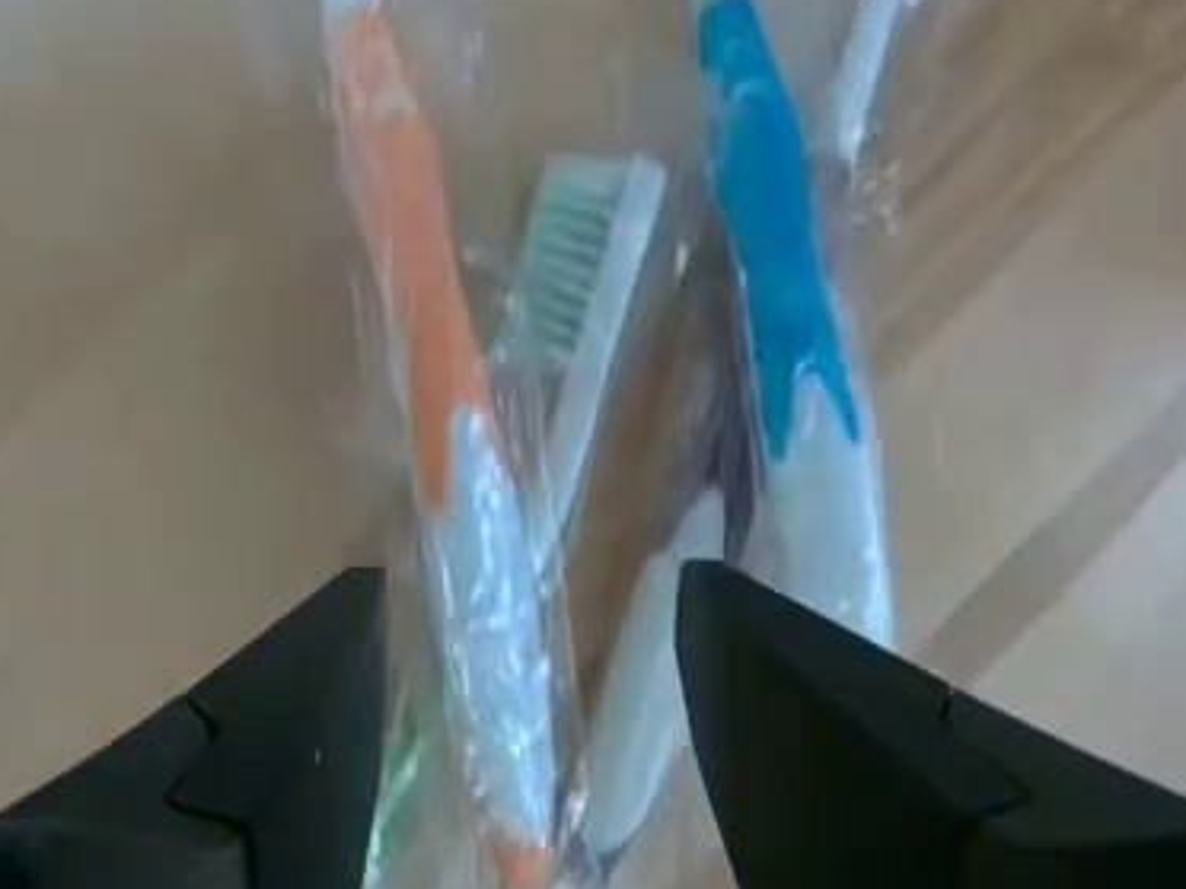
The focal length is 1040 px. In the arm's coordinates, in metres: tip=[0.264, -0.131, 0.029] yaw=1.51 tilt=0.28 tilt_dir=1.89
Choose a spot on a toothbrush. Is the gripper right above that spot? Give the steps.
Toothbrush: pixel (483, 591)
Where the gripper would land: (463, 494)
Gap right in the image ~ 0.003 m
Gap up in the image ~ -0.015 m
Image right, in the arm's axes = (cos(yaw), sin(yaw)) = (cos(1.51), sin(1.51)) = (0.061, 0.998)
Image up, in the arm's axes = (-sin(yaw), cos(yaw)) = (-0.998, 0.061)
Move = gap right * image right + gap up * image up = 0.003 * (0.061, 0.998) + (-0.015) * (-0.998, 0.061) = (0.015, 0.002) m
New position = tip + move = (0.264, -0.131) + (0.015, 0.002) = (0.279, -0.129) m
Distance to move = sqrt(0.015**2 + 0.002**2) = 0.015 m
Lined up (within 0.02 m)? 0.015 < 0.02, so yes
